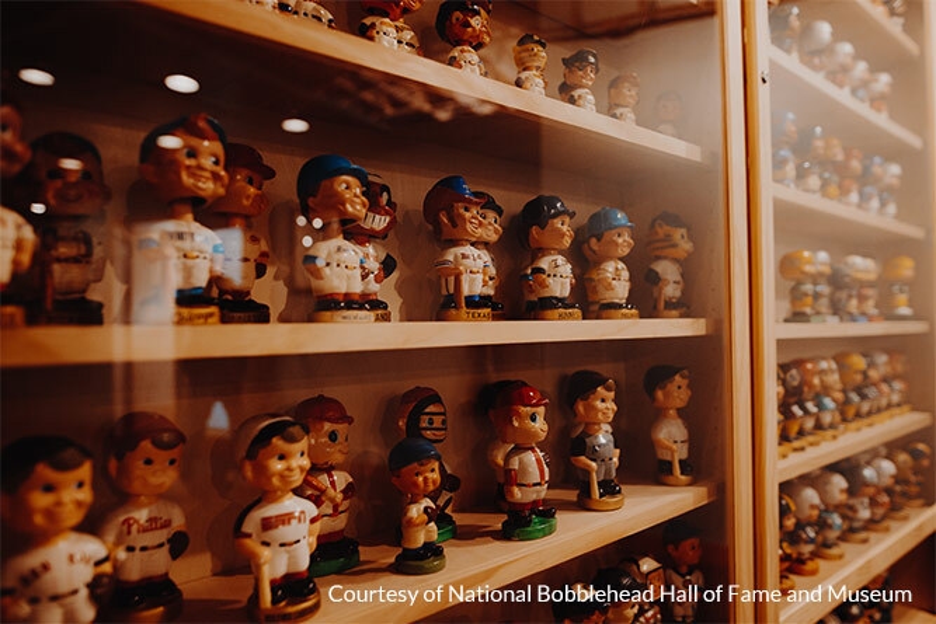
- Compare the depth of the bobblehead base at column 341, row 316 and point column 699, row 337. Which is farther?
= point column 699, row 337
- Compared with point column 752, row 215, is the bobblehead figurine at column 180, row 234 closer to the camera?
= yes
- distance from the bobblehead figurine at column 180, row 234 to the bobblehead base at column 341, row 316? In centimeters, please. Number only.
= 17.1
